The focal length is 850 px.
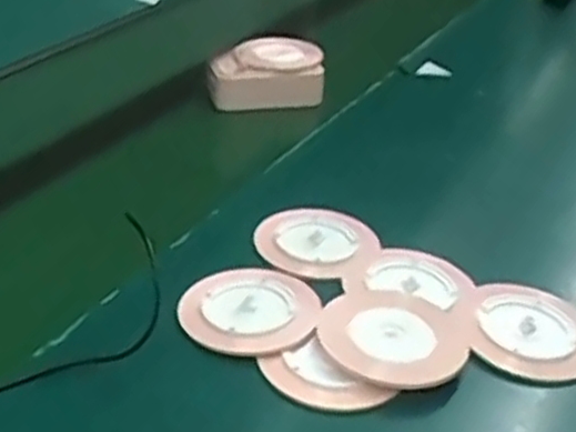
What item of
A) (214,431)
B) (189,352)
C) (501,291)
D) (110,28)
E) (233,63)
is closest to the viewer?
(214,431)

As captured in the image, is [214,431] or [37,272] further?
[37,272]

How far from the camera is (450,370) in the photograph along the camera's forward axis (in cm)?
56.4

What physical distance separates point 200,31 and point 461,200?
468 mm

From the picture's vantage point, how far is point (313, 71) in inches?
37.12

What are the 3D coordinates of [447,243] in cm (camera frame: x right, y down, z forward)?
(25.4, 4.4, 138.4)

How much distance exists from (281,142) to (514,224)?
1.450ft

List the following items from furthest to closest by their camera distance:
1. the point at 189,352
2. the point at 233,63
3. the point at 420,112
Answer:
the point at 420,112 → the point at 233,63 → the point at 189,352

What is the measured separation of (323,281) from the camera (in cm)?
64.9

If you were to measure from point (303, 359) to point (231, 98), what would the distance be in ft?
1.409

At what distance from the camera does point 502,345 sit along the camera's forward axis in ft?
1.970

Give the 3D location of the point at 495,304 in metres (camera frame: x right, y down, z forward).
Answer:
(0.150, 0.064, 0.635)

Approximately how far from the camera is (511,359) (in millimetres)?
590

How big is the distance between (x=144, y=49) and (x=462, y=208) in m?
0.543

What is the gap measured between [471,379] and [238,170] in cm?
43.9

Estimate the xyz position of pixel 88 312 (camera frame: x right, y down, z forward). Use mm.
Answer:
(-144, 70, 604)

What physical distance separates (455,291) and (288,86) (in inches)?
14.70

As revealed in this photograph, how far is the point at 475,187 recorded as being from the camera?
120.9 cm

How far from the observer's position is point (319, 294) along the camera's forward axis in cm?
63.7

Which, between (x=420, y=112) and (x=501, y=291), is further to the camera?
(x=420, y=112)

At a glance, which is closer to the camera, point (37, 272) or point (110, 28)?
point (37, 272)

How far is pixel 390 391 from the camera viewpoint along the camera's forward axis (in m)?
0.548

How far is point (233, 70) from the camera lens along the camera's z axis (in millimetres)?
934
